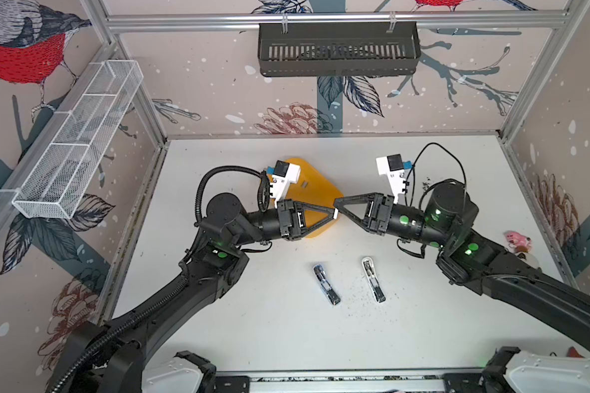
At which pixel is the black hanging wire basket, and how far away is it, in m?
(307, 49), 1.081 m
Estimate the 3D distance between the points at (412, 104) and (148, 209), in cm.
88.3
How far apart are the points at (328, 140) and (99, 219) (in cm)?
72.5
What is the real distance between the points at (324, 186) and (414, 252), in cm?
48.4
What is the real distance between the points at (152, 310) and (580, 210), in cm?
101.0
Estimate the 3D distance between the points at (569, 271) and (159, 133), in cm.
130.5
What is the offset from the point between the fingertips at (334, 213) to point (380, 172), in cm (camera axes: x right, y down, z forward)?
8.2, -7.6, -1.4
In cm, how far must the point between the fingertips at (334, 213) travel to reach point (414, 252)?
15.4
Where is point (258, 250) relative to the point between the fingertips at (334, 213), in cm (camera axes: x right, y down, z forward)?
-14.0, 6.7, -0.6
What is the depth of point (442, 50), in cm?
104.0
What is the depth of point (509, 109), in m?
1.200
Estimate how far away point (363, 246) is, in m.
0.969
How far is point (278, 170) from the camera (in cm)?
68.3
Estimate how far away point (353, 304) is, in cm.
87.1
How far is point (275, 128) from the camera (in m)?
1.260
